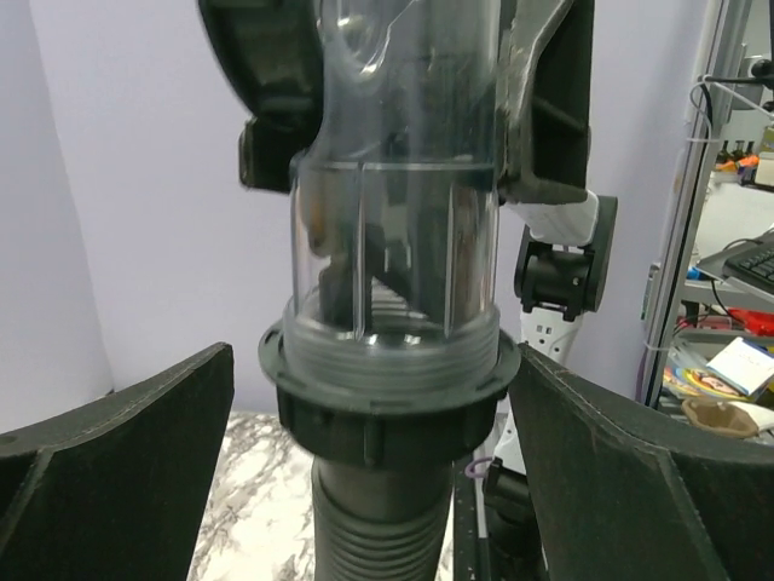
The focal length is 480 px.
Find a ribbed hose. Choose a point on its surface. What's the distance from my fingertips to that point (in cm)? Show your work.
Where the fingertips would meet: pixel (369, 356), depth ≈ 14.9 cm
Ribbed hose: pixel (380, 521), depth ≈ 11.8 cm
Forward = object depth - fingertip depth = 11.8 - 14.9 = -3.1 cm
Right of the fingertips ≈ 0.4 cm
Down from the fingertips ≈ 3.8 cm
Total distance = sqrt(forward^2 + right^2 + down^2) = sqrt((-3.1)^2 + 0.4^2 + 3.8^2) = 4.9 cm
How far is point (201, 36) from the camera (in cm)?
72.5
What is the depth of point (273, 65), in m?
0.099
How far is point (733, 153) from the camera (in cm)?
361.5
